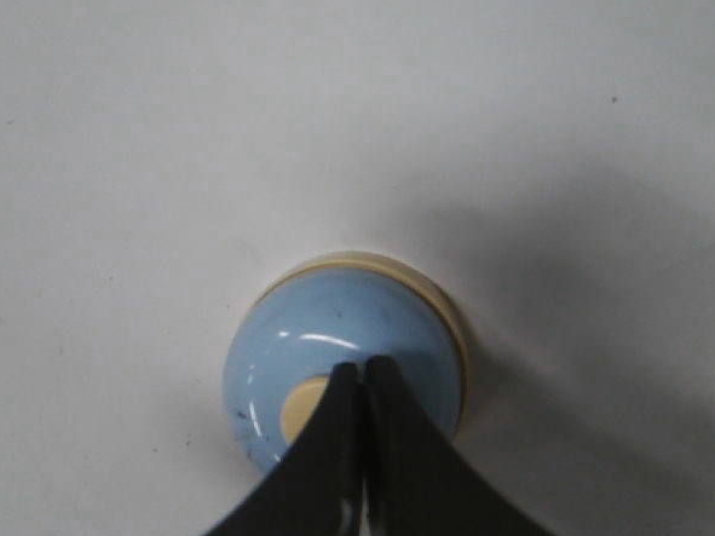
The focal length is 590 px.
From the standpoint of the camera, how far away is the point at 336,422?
0.294 ft

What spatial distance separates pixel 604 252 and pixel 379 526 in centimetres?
10.4

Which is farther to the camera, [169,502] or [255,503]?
[169,502]

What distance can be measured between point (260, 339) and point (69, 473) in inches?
3.63

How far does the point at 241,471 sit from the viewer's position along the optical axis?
180 mm

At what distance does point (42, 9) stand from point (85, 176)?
0.048 m

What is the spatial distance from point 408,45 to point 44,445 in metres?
0.160

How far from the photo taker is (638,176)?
0.156 m

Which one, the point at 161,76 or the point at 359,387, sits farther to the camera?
the point at 161,76

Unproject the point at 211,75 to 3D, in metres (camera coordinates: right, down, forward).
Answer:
(-0.041, -0.054, 0.165)

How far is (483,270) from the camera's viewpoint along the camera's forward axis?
16.4cm

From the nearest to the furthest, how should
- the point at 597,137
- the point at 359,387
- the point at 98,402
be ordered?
the point at 359,387 < the point at 597,137 < the point at 98,402

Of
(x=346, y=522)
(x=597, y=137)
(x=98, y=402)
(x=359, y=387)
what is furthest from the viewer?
(x=98, y=402)

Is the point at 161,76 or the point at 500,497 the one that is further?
the point at 161,76

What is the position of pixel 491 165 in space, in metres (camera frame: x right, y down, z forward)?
(0.036, -0.028, 0.160)

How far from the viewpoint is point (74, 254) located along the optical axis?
17.7 centimetres

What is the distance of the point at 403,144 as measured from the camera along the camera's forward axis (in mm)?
162

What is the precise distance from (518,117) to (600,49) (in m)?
0.026

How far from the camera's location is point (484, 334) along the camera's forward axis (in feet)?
0.547

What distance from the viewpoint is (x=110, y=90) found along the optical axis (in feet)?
0.553

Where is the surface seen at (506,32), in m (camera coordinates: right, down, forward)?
(0.039, -0.062, 0.155)

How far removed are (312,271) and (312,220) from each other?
23 millimetres

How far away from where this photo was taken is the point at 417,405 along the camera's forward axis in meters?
0.095
